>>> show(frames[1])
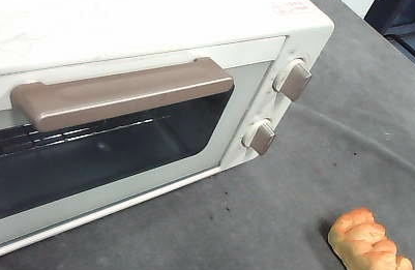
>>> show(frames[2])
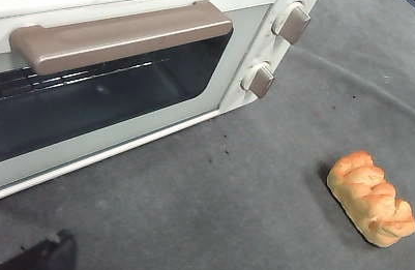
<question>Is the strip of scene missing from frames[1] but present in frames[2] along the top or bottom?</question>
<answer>Bottom.</answer>
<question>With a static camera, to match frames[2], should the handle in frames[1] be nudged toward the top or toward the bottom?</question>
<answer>Toward the top.</answer>
